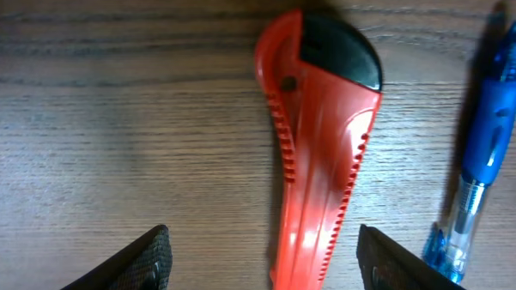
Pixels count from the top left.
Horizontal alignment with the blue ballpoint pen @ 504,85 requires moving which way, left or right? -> From what I can see, right.
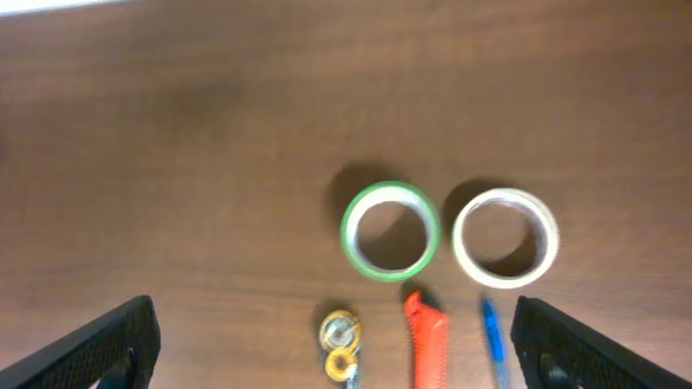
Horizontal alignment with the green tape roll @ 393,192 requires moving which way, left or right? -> From what I can see, right.
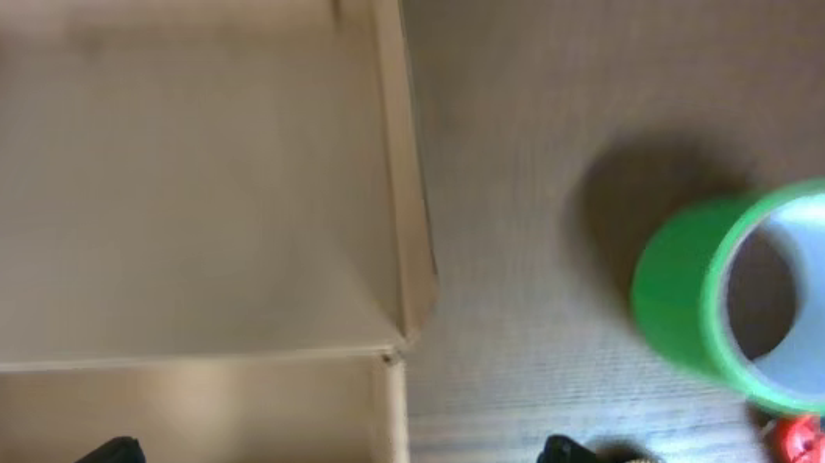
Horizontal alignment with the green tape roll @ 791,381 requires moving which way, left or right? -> From what I can see, right.
